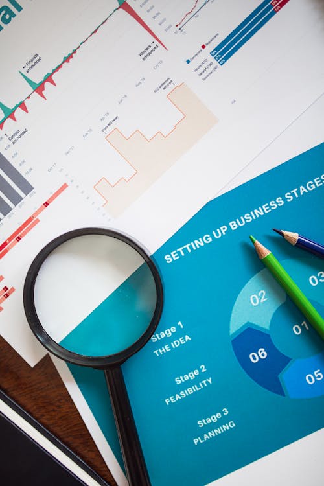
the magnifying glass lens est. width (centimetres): 5.4
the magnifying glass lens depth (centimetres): 27.1
